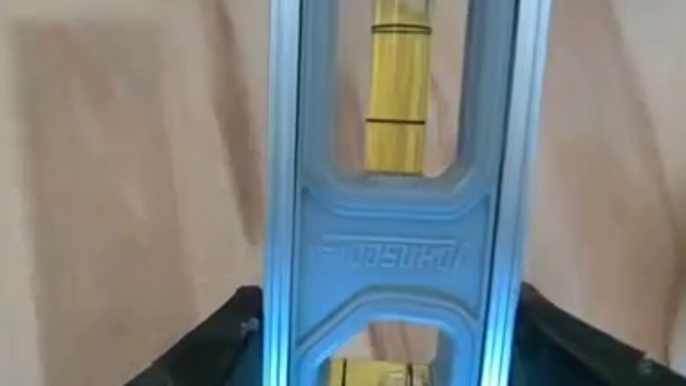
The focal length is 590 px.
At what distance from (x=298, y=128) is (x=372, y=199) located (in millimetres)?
15

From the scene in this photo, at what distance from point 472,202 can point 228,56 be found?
0.13m

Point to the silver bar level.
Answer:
(405, 170)

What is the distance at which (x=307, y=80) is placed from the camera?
0.08 m

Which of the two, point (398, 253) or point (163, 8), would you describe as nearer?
point (398, 253)

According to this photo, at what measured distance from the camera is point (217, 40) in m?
0.19

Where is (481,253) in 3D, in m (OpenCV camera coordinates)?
(0.020, 0.009, 0.084)

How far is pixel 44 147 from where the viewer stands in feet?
0.56

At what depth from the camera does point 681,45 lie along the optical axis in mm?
249

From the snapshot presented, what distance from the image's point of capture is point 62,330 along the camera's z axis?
0.16 meters

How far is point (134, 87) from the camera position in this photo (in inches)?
7.16

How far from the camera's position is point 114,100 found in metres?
0.18

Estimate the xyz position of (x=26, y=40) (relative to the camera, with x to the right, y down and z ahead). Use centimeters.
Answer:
(-9.7, -4.7, 17.7)

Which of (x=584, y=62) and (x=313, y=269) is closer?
(x=313, y=269)

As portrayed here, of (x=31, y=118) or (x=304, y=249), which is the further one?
(x=31, y=118)

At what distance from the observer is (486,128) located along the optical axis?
8.2cm

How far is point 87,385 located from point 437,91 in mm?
149

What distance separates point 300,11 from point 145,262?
4.41 inches
